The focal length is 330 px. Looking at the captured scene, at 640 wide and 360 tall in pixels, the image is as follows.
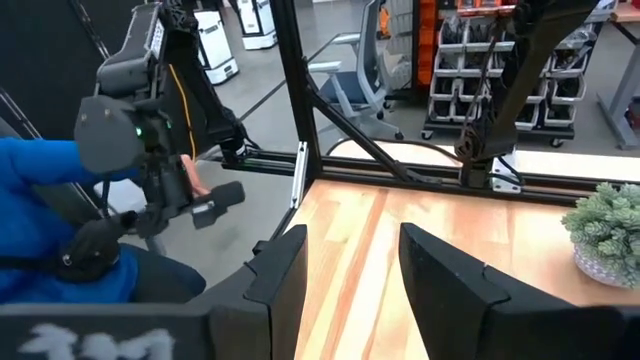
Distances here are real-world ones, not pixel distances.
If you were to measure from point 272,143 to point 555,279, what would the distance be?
223.3 cm

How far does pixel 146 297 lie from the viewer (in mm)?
841

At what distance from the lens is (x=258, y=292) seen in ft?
0.202

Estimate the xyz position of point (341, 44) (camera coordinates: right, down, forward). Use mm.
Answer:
(149, -994, 2340)

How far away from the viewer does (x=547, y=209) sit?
0.600 m

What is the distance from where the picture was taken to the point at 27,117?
170.3cm

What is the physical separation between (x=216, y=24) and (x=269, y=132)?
169.0cm

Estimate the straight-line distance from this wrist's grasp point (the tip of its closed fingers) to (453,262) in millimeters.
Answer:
40

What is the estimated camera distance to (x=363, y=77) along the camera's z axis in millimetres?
2057

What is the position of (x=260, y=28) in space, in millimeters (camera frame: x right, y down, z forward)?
(-838, -2128, 4481)

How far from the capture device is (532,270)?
20.03 inches

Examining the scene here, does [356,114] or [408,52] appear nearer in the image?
[356,114]

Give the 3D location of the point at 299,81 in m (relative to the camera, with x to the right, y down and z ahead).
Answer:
(-0.042, -0.196, 0.631)

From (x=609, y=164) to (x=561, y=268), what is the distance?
32.0cm

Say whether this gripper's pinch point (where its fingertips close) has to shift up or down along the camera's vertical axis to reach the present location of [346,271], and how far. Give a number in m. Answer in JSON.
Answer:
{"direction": "down", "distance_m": 0.137}

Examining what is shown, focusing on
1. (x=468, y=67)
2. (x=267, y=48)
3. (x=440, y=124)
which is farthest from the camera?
(x=267, y=48)

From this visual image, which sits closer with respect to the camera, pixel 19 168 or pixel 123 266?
pixel 19 168

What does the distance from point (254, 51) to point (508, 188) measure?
4643 mm

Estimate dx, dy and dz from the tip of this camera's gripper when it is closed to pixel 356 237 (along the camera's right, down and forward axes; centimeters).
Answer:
(5.8, 8.8, 51.3)

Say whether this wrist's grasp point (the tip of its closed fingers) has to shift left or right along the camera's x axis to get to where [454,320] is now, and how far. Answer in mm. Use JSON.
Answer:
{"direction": "right", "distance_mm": 18}

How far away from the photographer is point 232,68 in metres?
3.829

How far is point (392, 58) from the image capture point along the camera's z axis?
257.7 cm

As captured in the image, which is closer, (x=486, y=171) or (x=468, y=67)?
(x=486, y=171)

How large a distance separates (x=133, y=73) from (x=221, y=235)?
155.8cm

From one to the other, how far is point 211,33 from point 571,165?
11.965 ft

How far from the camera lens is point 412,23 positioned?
230.6 centimetres

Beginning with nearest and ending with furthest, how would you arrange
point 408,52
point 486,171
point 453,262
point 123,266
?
point 453,262, point 486,171, point 123,266, point 408,52
